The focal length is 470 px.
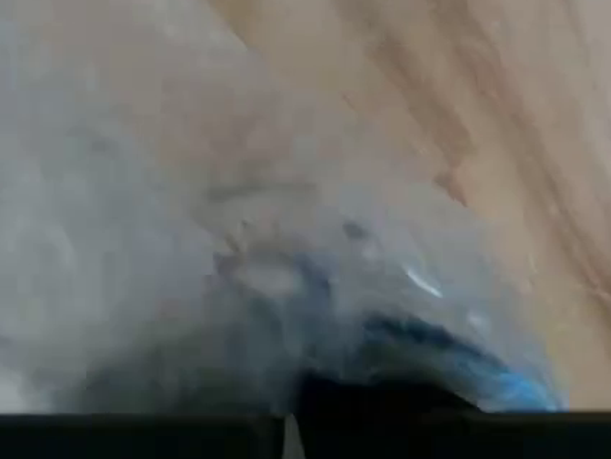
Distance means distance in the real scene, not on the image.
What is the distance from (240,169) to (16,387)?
12.7 cm

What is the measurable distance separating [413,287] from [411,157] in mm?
54

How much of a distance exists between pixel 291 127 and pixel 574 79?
0.309 feet

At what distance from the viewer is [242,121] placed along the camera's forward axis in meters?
0.148

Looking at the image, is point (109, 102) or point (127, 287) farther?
point (127, 287)

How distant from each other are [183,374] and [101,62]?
12.0 centimetres

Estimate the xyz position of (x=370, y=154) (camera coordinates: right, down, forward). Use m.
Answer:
(0.021, -0.025, 0.162)

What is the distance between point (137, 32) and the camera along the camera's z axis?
0.131m

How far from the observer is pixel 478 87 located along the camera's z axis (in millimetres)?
159

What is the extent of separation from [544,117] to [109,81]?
14.2 cm

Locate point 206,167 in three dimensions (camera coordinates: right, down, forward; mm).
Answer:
(-33, -21, 154)

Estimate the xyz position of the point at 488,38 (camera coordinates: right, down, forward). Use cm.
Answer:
(5.6, -5.9, 15.3)

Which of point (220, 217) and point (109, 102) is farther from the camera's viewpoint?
point (220, 217)

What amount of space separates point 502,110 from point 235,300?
11.3cm

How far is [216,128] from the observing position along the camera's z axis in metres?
0.147

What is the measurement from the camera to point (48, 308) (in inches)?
6.44

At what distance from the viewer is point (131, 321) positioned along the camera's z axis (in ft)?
0.563

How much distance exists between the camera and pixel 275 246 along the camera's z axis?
0.566ft

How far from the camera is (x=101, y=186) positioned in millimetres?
149

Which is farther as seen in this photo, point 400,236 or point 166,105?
point 400,236

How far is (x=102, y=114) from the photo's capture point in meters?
0.138
